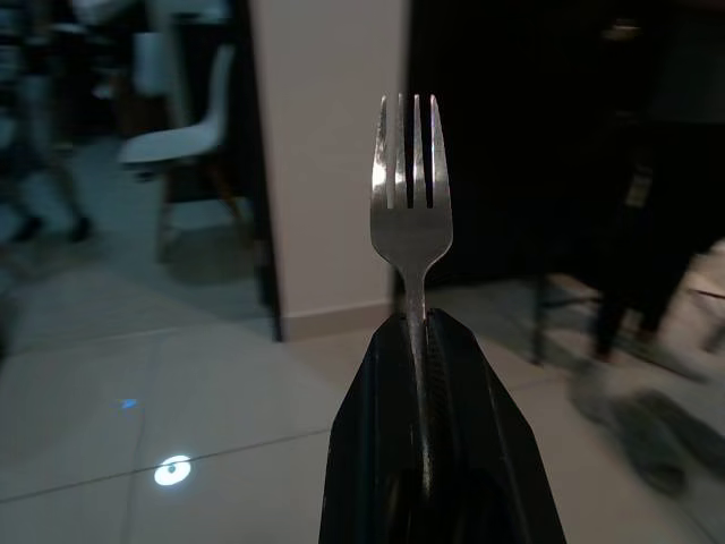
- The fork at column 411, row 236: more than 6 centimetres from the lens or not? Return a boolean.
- true
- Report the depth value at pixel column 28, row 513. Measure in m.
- about 0.861 metres
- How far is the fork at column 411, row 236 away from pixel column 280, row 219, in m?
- about 0.992 metres
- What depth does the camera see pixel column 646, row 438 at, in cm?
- about 95.4 centimetres
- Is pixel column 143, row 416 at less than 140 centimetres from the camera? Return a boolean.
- true
